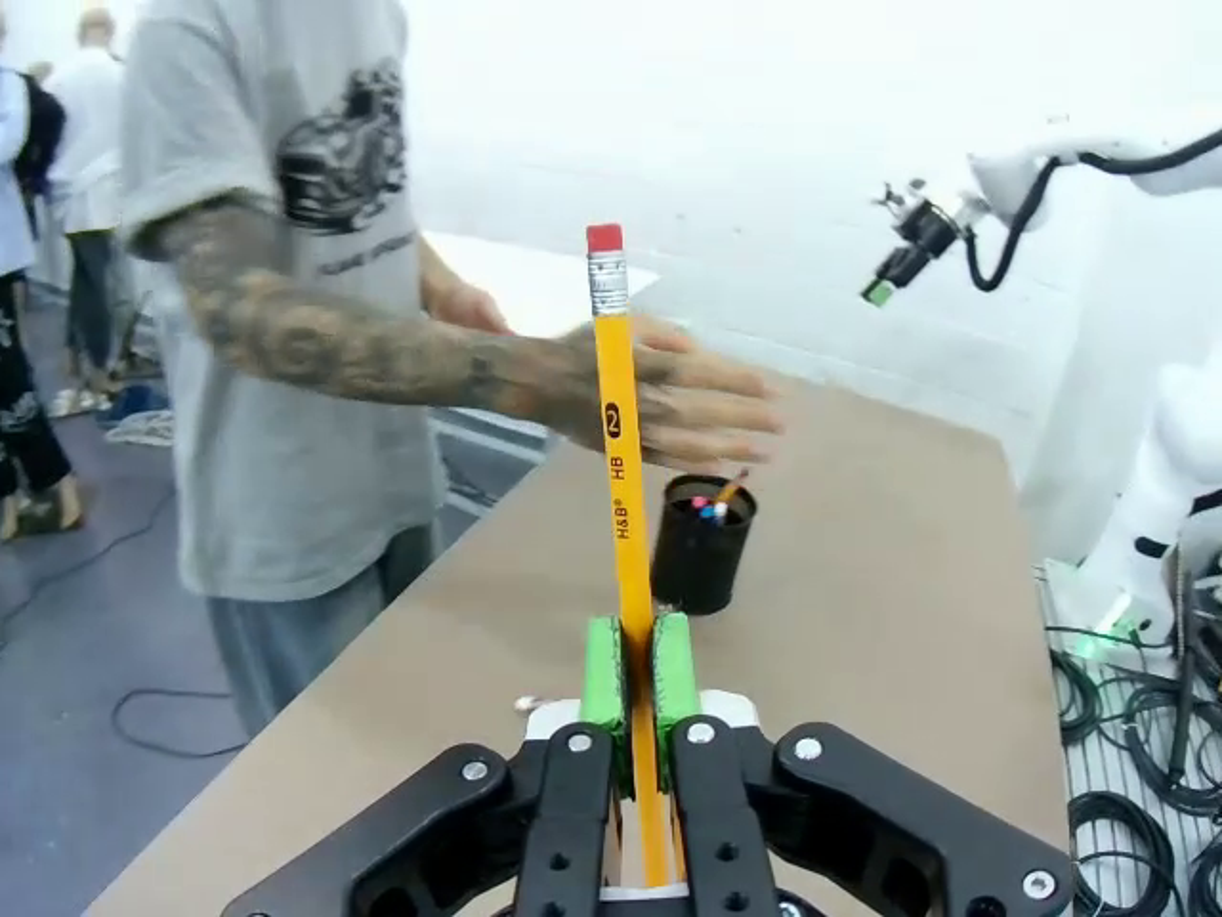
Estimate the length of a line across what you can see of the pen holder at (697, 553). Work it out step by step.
Real span ≈ 7.3 cm
Edges: (656, 537), (741, 552)
Span in the image = √((741 - 656)² + (552 - 537)²) = 86 px
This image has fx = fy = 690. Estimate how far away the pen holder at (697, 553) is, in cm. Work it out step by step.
Depth = focal length × real span / span in the image = 690 × 7.3 / 86 = 58.6 cm
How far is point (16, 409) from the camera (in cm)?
156.0
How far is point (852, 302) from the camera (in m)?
1.911
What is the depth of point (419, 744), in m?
0.441
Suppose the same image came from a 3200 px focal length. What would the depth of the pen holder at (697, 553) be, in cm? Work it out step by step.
Depth = focal length × real span / span in the image = 3200 × 7.3 / 86 = 271.6 cm
